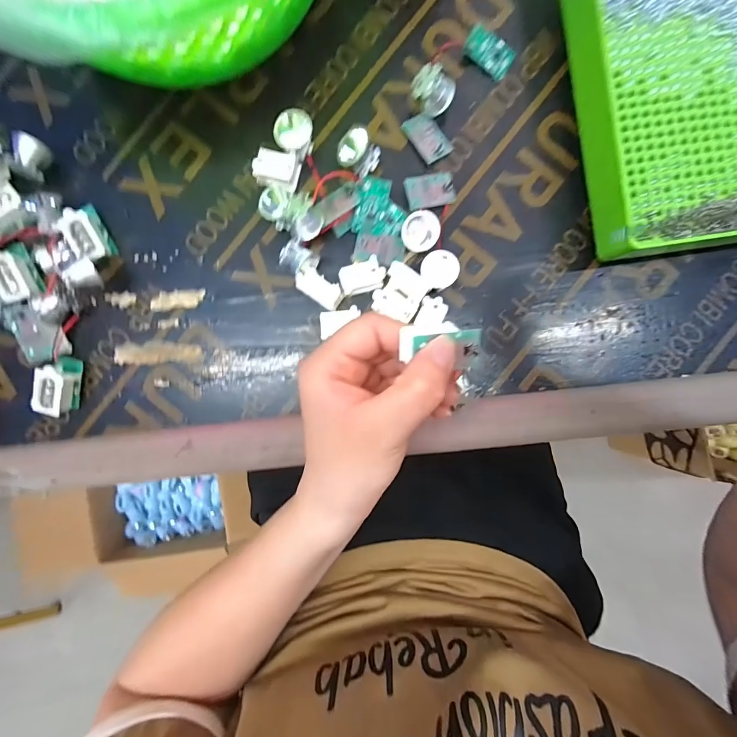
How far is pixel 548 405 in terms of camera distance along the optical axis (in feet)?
0.761

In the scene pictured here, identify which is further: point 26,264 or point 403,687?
point 26,264

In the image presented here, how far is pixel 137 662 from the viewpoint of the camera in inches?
9.81

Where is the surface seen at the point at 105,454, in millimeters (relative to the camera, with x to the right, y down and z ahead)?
(-173, 56, 236)

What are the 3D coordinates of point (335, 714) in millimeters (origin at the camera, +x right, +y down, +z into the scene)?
(-18, 186, 194)

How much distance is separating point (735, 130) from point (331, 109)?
0.843ft

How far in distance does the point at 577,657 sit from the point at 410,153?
342 mm

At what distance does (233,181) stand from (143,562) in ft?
3.043

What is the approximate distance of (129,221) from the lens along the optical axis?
0.244 meters

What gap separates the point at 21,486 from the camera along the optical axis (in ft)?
0.781

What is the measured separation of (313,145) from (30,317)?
0.209 metres

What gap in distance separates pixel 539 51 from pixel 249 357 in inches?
11.11

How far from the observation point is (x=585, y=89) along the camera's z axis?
218 millimetres

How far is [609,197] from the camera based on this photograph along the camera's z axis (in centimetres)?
21.1

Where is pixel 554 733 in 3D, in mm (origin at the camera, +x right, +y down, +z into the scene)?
(91, 179, 176)

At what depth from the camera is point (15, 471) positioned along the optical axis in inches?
9.20

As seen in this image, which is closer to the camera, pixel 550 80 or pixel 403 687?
pixel 403 687

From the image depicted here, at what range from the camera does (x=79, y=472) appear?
23.6 cm

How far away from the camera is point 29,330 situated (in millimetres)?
221

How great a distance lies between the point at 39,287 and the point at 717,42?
1.517ft

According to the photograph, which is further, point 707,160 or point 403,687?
point 707,160
